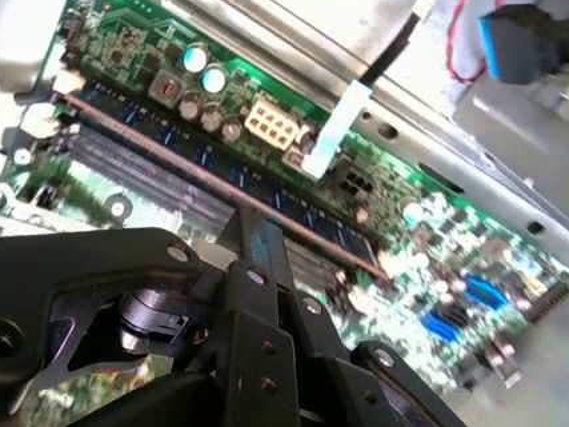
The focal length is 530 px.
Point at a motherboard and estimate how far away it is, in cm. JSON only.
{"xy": [159, 128], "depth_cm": 19.0}
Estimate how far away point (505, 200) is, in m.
0.233
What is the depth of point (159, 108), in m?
0.201
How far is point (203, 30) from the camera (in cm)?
19.6
